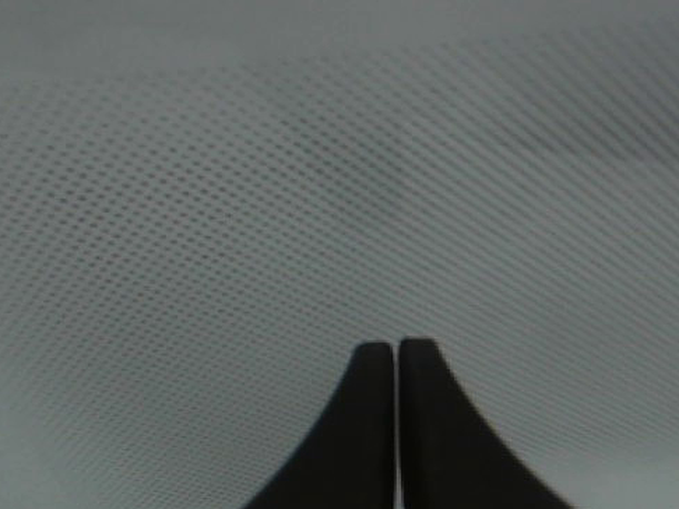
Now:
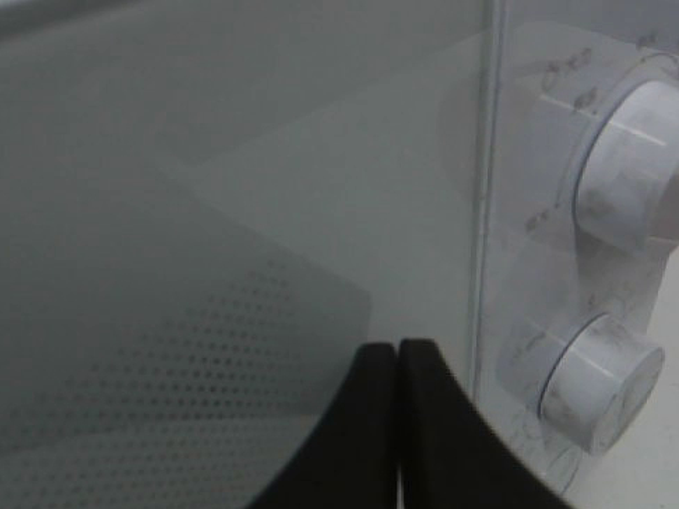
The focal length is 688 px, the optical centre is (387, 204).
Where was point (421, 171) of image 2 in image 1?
out of view
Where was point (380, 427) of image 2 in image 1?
on the gripper
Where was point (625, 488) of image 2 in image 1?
out of view
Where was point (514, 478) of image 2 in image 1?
on the gripper
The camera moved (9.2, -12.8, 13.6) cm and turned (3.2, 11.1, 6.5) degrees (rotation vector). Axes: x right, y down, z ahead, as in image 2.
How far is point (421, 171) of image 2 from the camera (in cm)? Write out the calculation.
In image 1: out of view, so can't triangulate
Depth by eye ≈ 12.2 cm
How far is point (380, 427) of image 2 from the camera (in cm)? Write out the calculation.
In image 1: it moves with the camera, so can't triangulate
Depth by eye ≈ 8.9 cm
